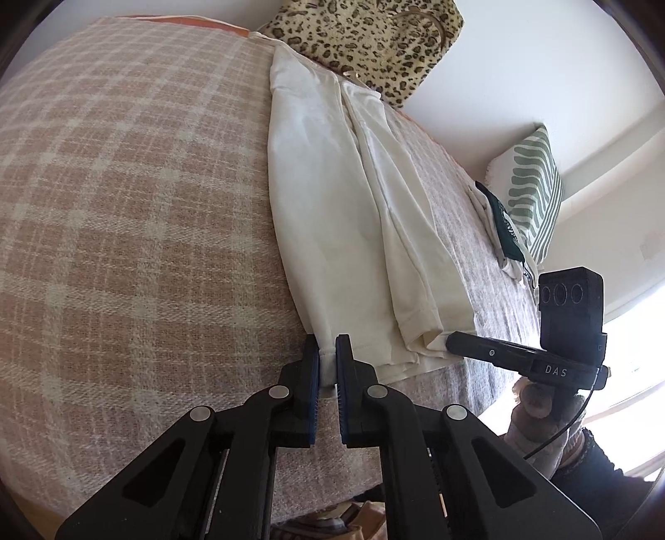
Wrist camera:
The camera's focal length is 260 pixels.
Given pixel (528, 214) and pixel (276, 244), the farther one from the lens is pixel (528, 214).
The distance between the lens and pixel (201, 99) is 15.6 centimeters.
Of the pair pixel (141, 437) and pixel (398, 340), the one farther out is pixel (398, 340).
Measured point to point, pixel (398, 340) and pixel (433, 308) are 3.2 centimeters apart.
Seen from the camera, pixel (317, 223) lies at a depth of 16.2 centimeters.
